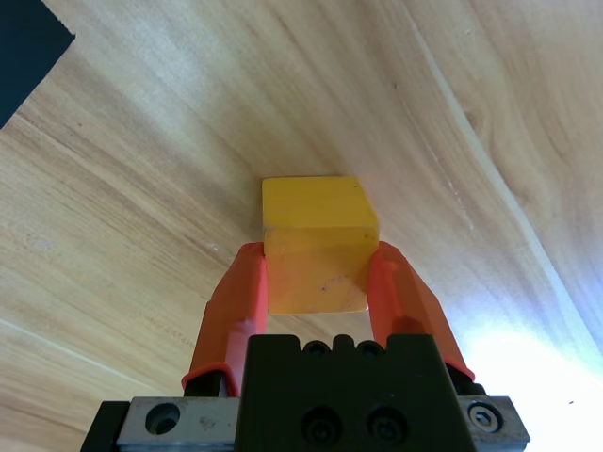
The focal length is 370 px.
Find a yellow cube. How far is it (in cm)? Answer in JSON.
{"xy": [316, 249], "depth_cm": 12.7}
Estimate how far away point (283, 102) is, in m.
0.136
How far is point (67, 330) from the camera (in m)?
0.183
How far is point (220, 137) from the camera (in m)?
0.140
